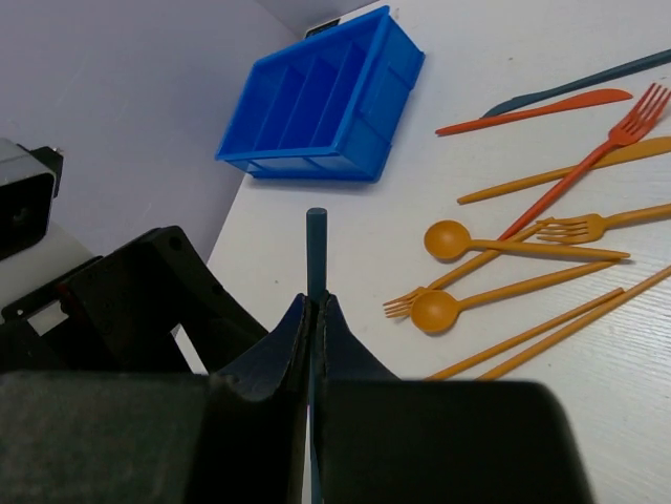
Note to self: check how much farther the surface at [427, 35] is from the camera than the surface at [492, 61]. Reply in plain English. The extra depth of the surface at [427, 35] over the surface at [492, 61] is 98 mm.
whether the surface at [648, 305] is farther from the viewer than the surface at [147, 170]
(Y/N) N
What's the depth to the surface at [589, 36]? Reply in plain English. The camera sees the surface at [589, 36] at a depth of 379 mm.
Estimate depth: the surface at [440, 234]. Reply in plain English. The distance between the camera and the surface at [440, 234] comes out to 409 mm.
If I'm looking through this camera, how far away is the surface at [383, 195]? Reply in plain English. The picture puts the surface at [383, 195] at a depth of 506 mm.
How far from the surface at [492, 61] is the surface at [427, 35]? Reply in plain English. The segment joining the surface at [427, 35] and the surface at [492, 61] has a length of 138 mm.
Measure how far the surface at [440, 234] and the surface at [147, 170] are from each other. Reply in plain English. The Euclidean distance from the surface at [440, 234] to the surface at [147, 170] measures 568 mm.
